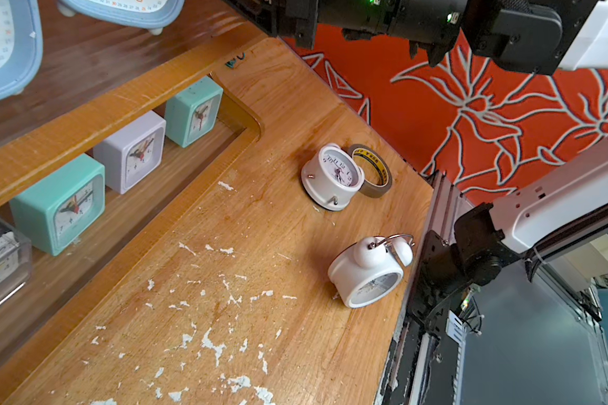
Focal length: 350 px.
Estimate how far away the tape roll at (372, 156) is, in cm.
66.2
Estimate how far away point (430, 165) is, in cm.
82.8
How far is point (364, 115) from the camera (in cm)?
82.2
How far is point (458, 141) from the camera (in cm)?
77.4
